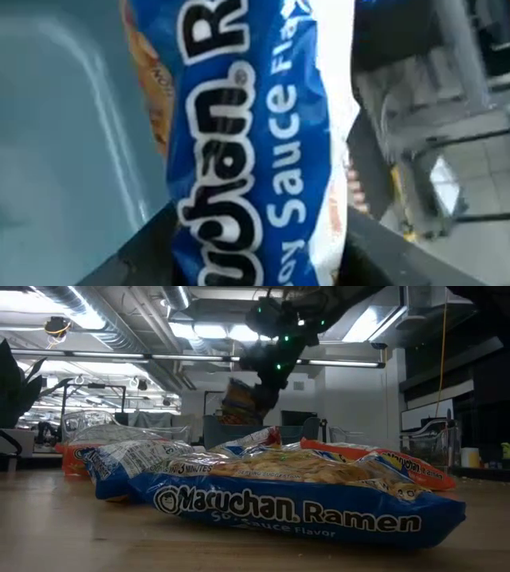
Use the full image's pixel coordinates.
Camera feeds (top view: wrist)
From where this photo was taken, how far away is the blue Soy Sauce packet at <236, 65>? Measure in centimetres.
6.0 cm.
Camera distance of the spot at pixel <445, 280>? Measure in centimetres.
6.9 cm.
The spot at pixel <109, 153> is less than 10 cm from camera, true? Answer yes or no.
No.
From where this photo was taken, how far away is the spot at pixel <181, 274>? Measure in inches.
2.7 in.
